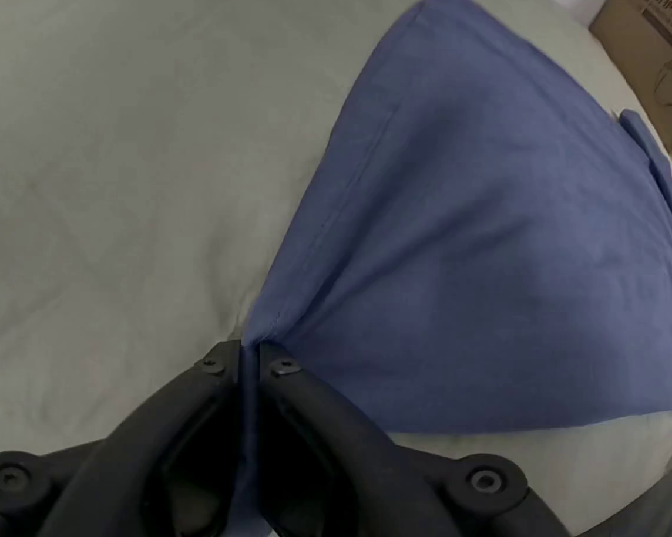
**What is the direct line distance between the point at (x=531, y=303) and the point at (x=116, y=223)?
a: 11 cm
b: 6 cm
c: 21 cm
d: 41 cm**
c

**Tell me the distance between the camera and the point at (x=196, y=168).
a: 13 cm
b: 29 cm
c: 63 cm**
a

**How far back from the lens is the point at (x=531, y=303)?
a: 32 cm
b: 60 cm
c: 113 cm
d: 17 cm**
d

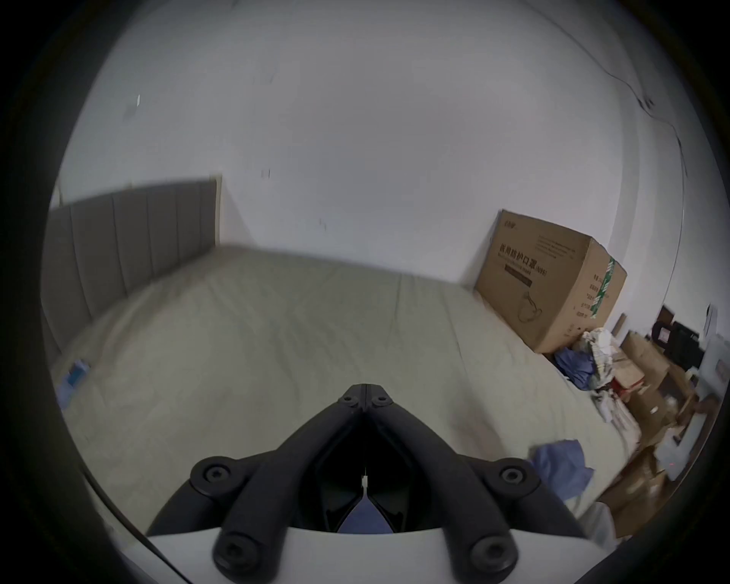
**What is the direct line distance between the point at (x=291, y=136) and the point at (x=552, y=281)?
a: 287 cm
b: 131 cm**
b

**Tell me the distance between the camera and the point at (x=249, y=248).
a: 100 cm
b: 65 cm**
a

**How far back from the lens is the point at (x=291, y=136)?
a: 150 cm
b: 82 cm**
b

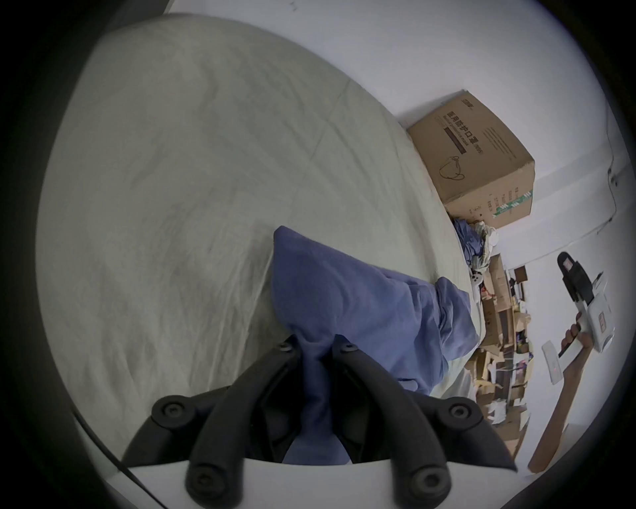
**What is the direct line distance between the point at (x=278, y=202) and the point at (x=202, y=365)?
a: 27 cm
b: 6 cm
c: 13 cm
d: 58 cm**
c

**Tell me the distance between the camera and the point at (x=202, y=365).
a: 18 cm
b: 8 cm
c: 38 cm**
b

**How far back from the lens is the point at (x=278, y=202)?
a: 15 cm
b: 31 cm**
a

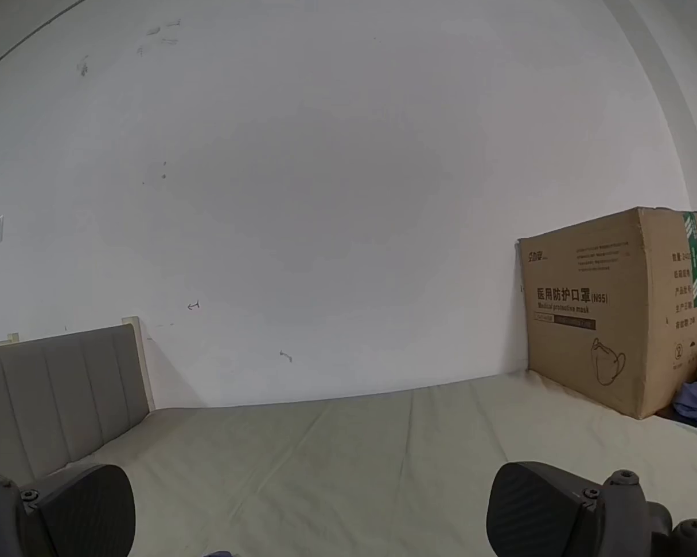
**What is the direct line distance between the point at (x=264, y=226) and the point at (x=338, y=125)?
a: 234 cm
b: 48 cm
c: 106 cm
d: 22 cm**
b

**Tell me the distance between the camera and the point at (x=194, y=122).
a: 253 cm
b: 552 cm
c: 53 cm
d: 116 cm**
d

**How far back from the lens is the point at (x=409, y=241)?
a: 58 cm
b: 116 cm**
b

